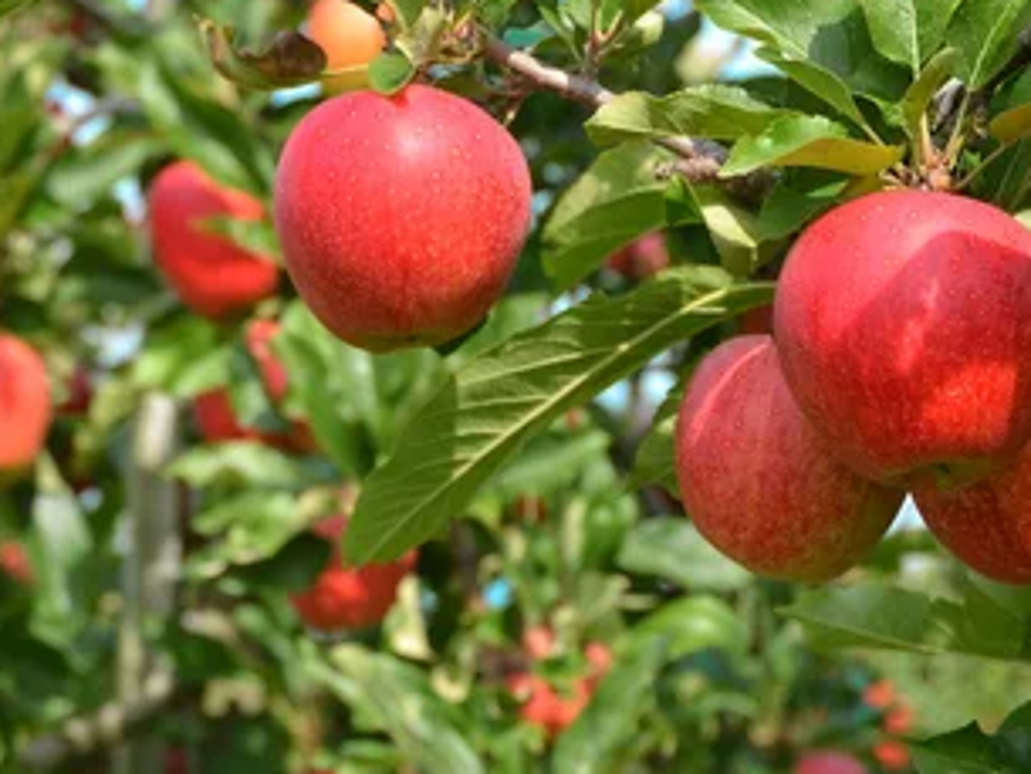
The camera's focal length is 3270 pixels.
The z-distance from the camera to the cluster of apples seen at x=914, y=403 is 832 mm.
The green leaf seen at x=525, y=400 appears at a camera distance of 951 mm.
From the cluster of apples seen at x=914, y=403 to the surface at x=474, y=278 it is 162 mm.
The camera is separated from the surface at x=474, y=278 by 952 mm.
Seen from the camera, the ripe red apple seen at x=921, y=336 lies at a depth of 828 mm.
